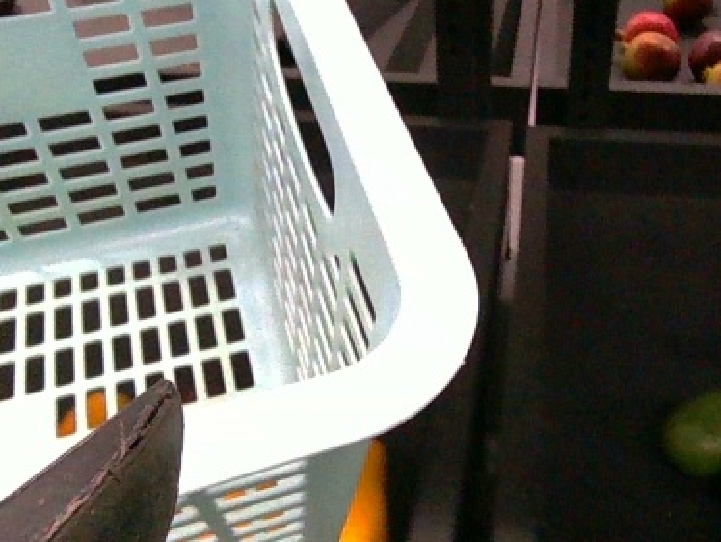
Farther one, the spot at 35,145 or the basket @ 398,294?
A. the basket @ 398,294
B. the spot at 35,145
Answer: B
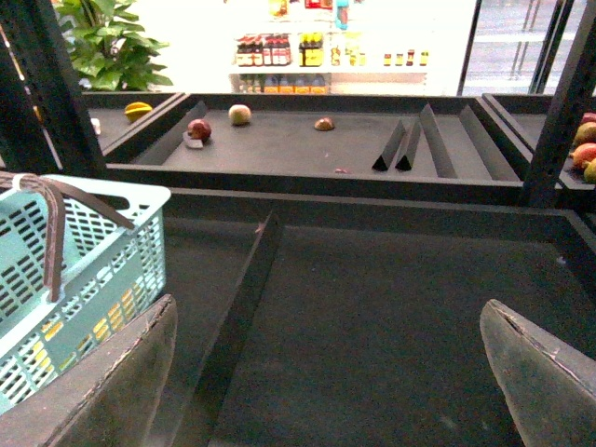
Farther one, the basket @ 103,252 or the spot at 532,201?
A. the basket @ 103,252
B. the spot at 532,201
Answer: B
